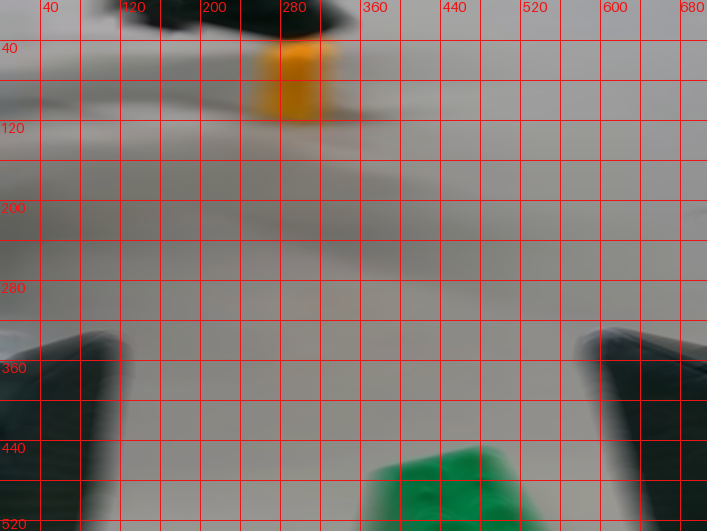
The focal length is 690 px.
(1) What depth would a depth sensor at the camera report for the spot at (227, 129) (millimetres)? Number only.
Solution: 363
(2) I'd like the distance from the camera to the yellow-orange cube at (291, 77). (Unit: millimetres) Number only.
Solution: 361
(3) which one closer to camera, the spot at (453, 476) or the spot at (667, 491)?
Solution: spot at (667, 491)
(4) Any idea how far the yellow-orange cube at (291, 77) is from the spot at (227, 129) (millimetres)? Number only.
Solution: 43
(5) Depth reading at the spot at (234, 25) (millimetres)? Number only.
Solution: 334
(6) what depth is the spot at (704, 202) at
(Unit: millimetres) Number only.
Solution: 359
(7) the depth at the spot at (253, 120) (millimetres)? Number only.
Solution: 373
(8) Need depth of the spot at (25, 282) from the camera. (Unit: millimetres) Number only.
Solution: 262
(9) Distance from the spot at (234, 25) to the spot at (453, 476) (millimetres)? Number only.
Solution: 244
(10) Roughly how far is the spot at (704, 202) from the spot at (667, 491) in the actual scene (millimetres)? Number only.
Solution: 310
